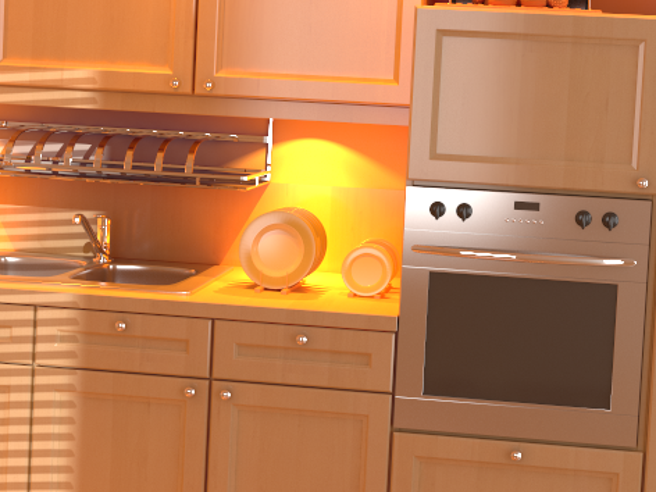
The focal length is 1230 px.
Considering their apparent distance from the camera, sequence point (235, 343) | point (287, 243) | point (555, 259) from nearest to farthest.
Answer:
1. point (555, 259)
2. point (235, 343)
3. point (287, 243)

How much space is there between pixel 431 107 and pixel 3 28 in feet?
4.02

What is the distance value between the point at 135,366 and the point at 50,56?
2.87 feet

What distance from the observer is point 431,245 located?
2.93 m

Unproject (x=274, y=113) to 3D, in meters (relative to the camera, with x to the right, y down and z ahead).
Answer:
(-0.14, -0.35, 3.25)

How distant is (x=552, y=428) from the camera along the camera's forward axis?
294 cm

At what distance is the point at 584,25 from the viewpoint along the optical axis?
2803 millimetres

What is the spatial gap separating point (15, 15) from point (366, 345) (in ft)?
4.28

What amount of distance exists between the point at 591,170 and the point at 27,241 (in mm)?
1753

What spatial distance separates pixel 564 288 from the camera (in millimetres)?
2892

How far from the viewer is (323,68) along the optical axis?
10.5 ft

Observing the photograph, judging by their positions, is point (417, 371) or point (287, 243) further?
point (287, 243)

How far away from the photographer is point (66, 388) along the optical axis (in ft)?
10.2

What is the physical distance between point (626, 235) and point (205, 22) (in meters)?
1.22

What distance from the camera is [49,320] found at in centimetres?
311

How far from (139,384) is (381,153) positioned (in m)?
0.96

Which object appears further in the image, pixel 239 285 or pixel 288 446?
pixel 239 285

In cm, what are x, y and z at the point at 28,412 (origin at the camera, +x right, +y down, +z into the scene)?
(-74, 41, 315)

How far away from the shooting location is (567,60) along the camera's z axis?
111 inches

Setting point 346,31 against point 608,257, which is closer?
point 608,257

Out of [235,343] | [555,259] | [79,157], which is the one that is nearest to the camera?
[555,259]

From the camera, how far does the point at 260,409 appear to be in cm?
305

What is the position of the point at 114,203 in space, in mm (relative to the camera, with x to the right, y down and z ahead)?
(-626, -127, 3668)
